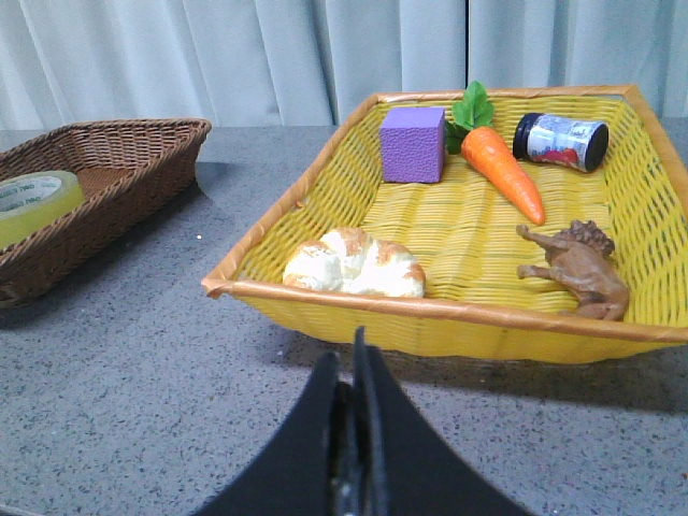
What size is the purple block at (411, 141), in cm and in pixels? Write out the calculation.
Actual span ≈ 7.8 cm
Edge pixels: (411, 108), (411, 182)
Span in the image = 182 − 108 = 74 px
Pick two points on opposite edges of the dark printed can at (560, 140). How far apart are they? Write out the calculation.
Actual span ≈ 4.4 cm
Edge pixels: (556, 162), (565, 117)
Span in the image = √((565 − 556)² + (162 − 117)²) = 46 px
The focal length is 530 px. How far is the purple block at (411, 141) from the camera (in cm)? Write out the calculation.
Depth = focal length × actual span ÷ span in the image = 530 × 7.8 ÷ 74 = 55.9 cm
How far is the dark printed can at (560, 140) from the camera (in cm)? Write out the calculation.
Depth = focal length × actual span ÷ span in the image = 530 × 4.4 ÷ 46 = 50.7 cm
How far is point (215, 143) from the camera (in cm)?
78.2
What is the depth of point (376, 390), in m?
0.09
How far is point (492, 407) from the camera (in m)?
0.31
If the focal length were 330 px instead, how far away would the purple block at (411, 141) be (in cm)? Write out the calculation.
Depth = focal length × actual span ÷ span in the image = 330 × 7.8 ÷ 74 = 34.8 cm
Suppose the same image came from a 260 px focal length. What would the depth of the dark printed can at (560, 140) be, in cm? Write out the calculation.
Depth = focal length × actual span ÷ span in the image = 260 × 4.4 ÷ 46 = 24.9 cm
